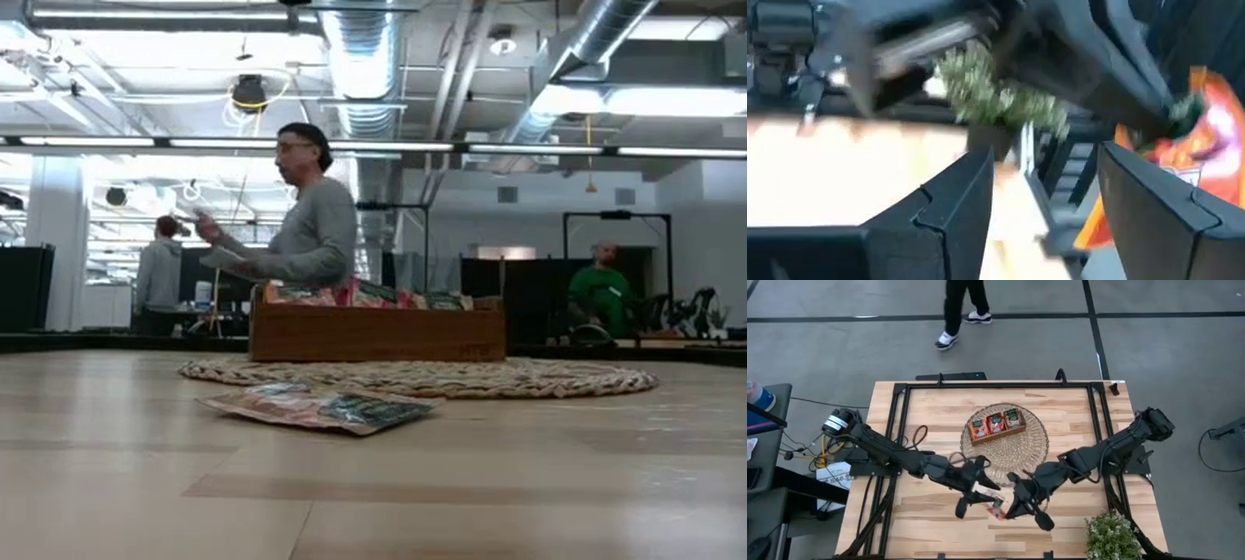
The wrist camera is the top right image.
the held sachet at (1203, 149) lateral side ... Right
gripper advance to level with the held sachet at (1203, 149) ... 14 mm
